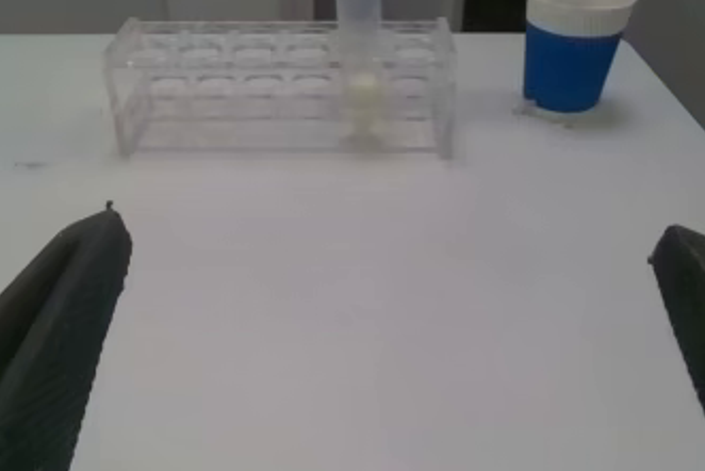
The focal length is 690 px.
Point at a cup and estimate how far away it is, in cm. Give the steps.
Location: (582, 5)
Edges: (526, 19), (614, 51)
Apparent size = √((614 − 526)² + (51 − 19)²) = 94 px
True size ≈ 6.8 cm
Distance = focal length × true size ÷ apparent size = 690 × 6.8 ÷ 94 = 49.9 cm
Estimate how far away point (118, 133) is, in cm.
49.1
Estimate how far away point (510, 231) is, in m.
0.422
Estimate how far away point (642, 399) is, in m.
0.319
